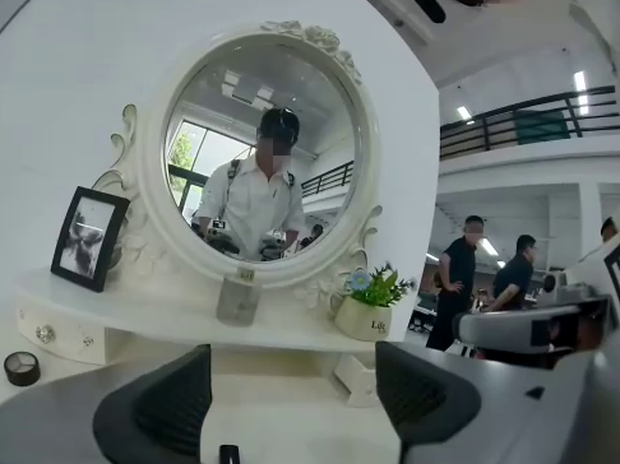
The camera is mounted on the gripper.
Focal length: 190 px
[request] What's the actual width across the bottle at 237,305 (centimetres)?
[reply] That'd be about 6.4 cm.
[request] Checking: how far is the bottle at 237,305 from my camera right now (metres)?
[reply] Its depth is about 0.291 m.
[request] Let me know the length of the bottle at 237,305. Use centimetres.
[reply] close to 9.4 cm
